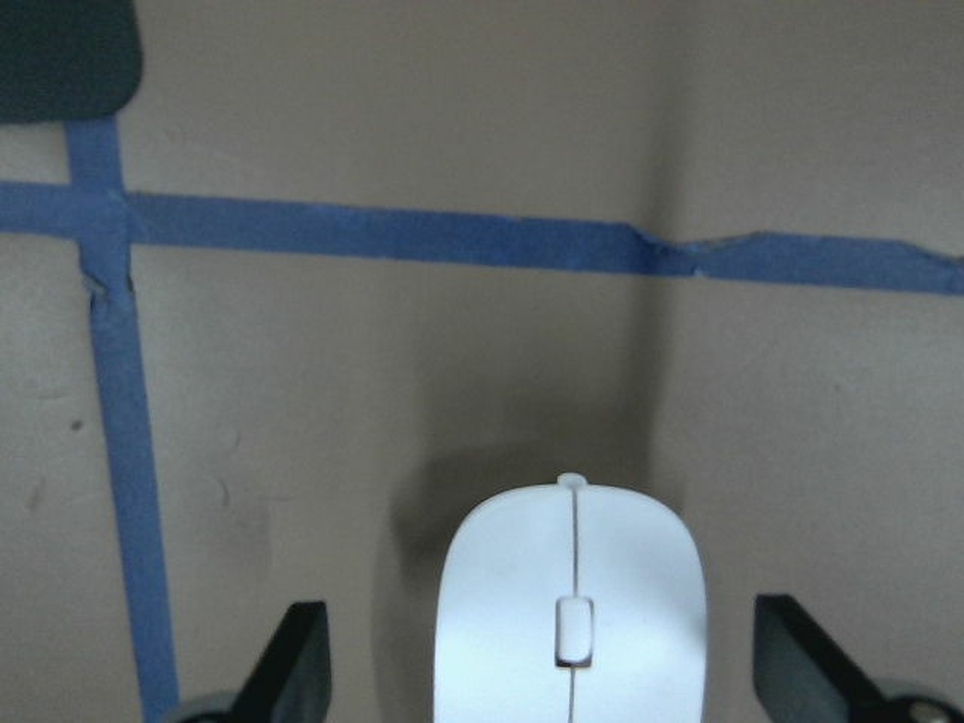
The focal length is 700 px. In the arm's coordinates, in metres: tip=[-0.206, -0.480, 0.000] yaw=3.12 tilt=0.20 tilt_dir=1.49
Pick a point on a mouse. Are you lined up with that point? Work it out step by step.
Mouse: pixel (571, 582)
Going straight down, the gripper lands at: (538, 618)
Offset right in the image ≈ 0.006 m
Offset up in the image ≈ 0.020 m
Image right, in the arm's axes = (cos(yaw), sin(yaw)) = (cos(3.12), sin(3.12)) = (-1.000, 0.022)
Image up, in the arm's axes = (-sin(yaw), cos(yaw)) = (-0.022, -1.000)
Move = offset right * image right + offset up * image up = 0.006 * (-1.000, 0.022) + 0.020 * (-0.022, -1.000) = (-0.006, -0.020) m
Goal = tip + move = (-0.206, -0.480) + (-0.006, -0.020) = (-0.212, -0.500) m
Length of the move = sqrt((-0.006)^2 + (-0.020)^2) = 0.021 m
Lined up (within 0.02 m)? 0.021 >= 0.02, so no
